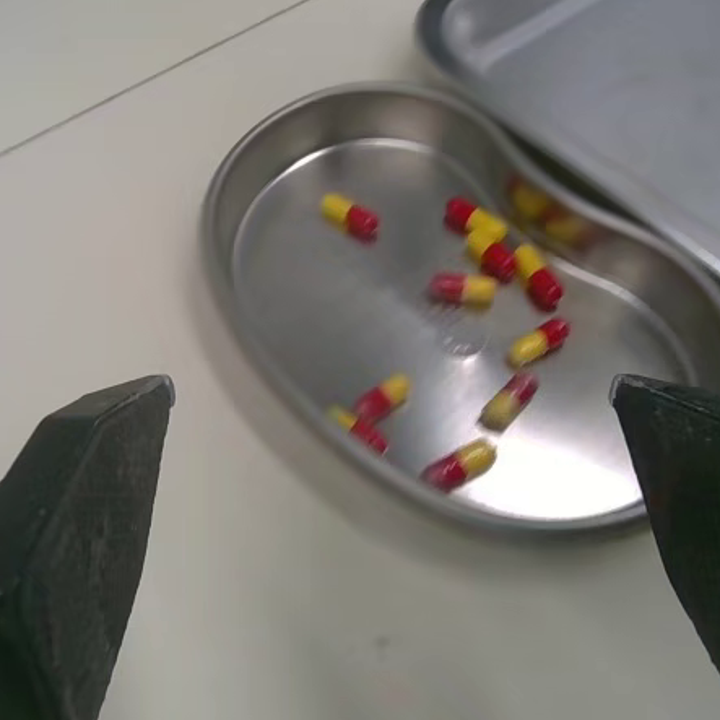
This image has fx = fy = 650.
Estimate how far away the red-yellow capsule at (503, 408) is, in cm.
19.4
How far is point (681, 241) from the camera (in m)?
0.19
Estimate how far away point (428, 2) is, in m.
0.25
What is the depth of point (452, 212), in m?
0.22
